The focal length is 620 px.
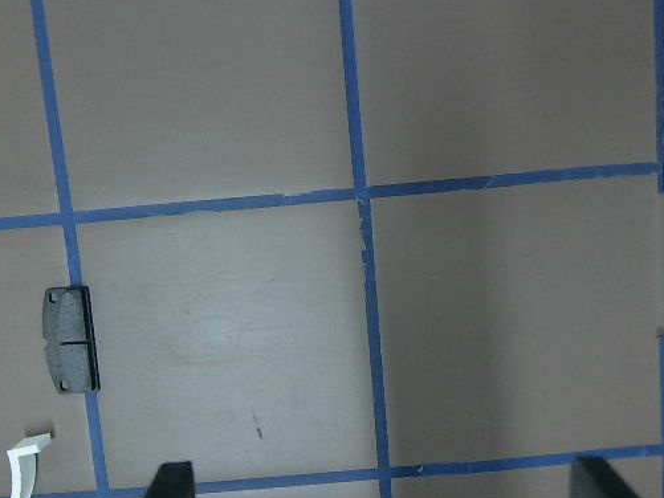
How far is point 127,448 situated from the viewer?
1.747 ft

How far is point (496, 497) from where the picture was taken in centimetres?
53.7

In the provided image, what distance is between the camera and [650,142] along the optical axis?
1.604 feet

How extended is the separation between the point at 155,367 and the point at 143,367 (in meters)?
0.010

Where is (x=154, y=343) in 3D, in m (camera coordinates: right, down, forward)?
(-0.148, 0.079, 0.518)

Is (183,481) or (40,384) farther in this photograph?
(40,384)

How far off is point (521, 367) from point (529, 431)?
5.7 cm

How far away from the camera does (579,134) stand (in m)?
0.489

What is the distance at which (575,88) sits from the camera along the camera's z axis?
48.3 centimetres

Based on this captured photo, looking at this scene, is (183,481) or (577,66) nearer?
(183,481)

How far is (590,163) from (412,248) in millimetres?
156

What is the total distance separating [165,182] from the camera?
49.8 centimetres

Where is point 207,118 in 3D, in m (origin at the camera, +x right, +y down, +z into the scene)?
(-0.098, -0.103, 0.490)

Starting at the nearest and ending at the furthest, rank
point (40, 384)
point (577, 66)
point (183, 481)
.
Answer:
point (183, 481)
point (577, 66)
point (40, 384)

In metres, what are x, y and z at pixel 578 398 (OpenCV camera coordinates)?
(0.209, 0.126, 0.522)

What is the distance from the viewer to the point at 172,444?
53.2 cm

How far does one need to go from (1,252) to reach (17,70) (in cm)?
14.6

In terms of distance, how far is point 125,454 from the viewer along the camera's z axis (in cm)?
53.3

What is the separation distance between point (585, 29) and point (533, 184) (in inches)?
4.89

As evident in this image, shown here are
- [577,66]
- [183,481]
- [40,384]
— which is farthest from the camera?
[40,384]

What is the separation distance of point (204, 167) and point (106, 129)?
0.082m

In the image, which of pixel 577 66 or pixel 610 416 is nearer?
pixel 577 66

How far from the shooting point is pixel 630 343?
0.515 m
